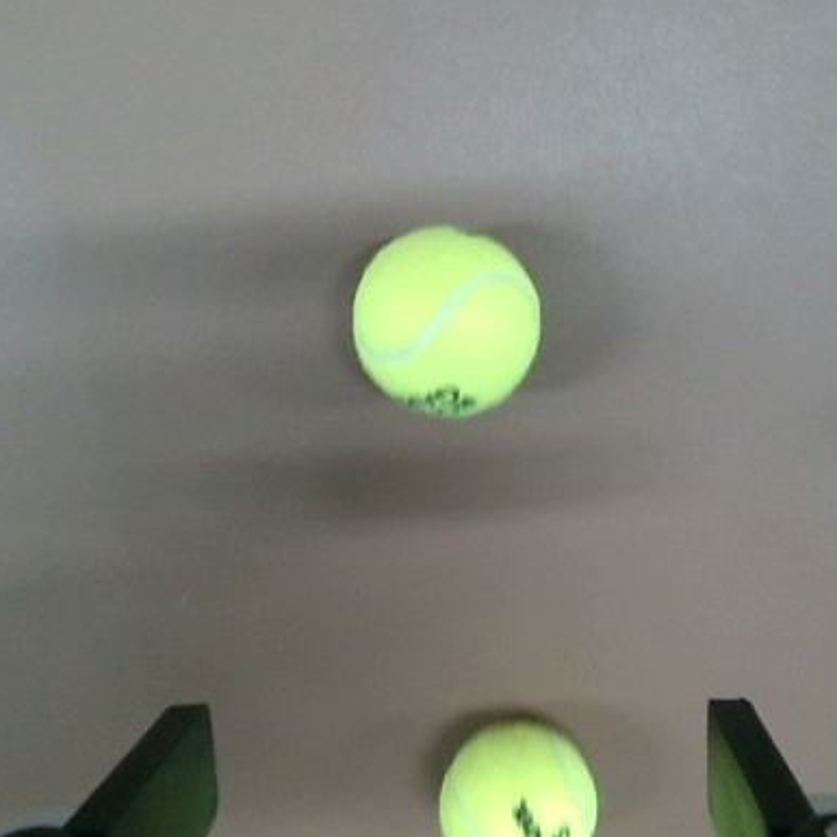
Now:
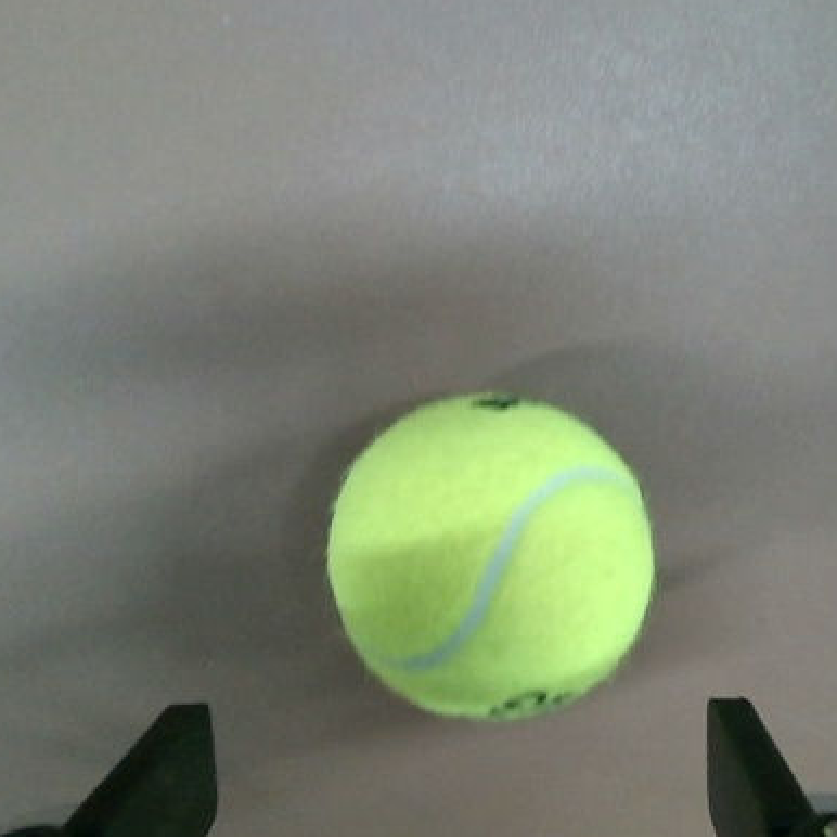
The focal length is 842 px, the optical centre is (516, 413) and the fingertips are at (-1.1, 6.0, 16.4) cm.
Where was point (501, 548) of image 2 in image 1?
[450, 302]
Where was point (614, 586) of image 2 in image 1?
[510, 341]
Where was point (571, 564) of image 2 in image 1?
[487, 321]
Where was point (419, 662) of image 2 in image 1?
[392, 356]
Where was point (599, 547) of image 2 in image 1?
[506, 315]
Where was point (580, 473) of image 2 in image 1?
[504, 276]
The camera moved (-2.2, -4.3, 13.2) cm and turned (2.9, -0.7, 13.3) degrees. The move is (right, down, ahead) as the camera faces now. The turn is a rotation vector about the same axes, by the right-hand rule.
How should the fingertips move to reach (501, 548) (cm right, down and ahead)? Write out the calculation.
In image 1: (450, 302)
Lens distortion: small
With the camera's turn undone = (450, 302) rotated by (-2.9, 0.7, -13.3) degrees = (442, 362)
Disparity in y = 362 − 548 = -186 px
Pixels from centre = 362 − 413 = -51 px
Depth = (focal length × move down − pixels from centre × move ahead) ÷ disparity = (842 × (-4.3) − (-51) × 13.2) ÷ (-186) = (-3620.6 − (-673.2)) ÷ (-186) = -2947.4 ÷ (-186) = 15.8 cm
Right of the camera = (x − centre x) × depth ÷ focal length = (501 − 516) × 15.8 ÷ 842 = -0.3 cm
Down from the camera = (y − centre y) × depth ÷ focal length = (548 − 413) × 15.8 ÷ 842 = 2.5 cm
From the fingertips = (right, down, depth) − fingertips = (-0.3, 2.5, 15.8) − (-1.1, 6.0, 16.4) = (0.8, -3.5, -0.6) cm
Is that point where the fingertips would close? no
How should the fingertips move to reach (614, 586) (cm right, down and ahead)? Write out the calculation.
In image 1: (510, 341)
Lens distortion: small
With the camera's turn undone = (510, 341) rotated by (-2.9, 0.7, -13.3) degrees = (509, 386)
Disparity in y = 386 − 586 = -200 px
Pixels from centre = 386 − 413 = -27 px
Depth = (focal length × move down − pixels from centre × move ahead) ÷ disparity = (842 × (-4.3) − (-27) × 13.2) ÷ (-200) = (-3620.6 − (-356.4)) ÷ (-200) = -3264.2 ÷ (-200) = 16.3 cm
Right of the camera = (x − centre x) × depth ÷ focal length = (614 − 516) × 16.3 ÷ 842 = 1.9 cm
Down from the camera = (y − centre y) × depth ÷ focal length = (586 − 413) × 16.3 ÷ 842 = 3.3 cm
From the fingertips = (right, down, depth) − fingertips = (1.9, 3.3, 16.3) − (-1.1, 6.0, 16.4) = (3.0, -2.7, -0.1) cm
Is that point where the fingertips would close? no
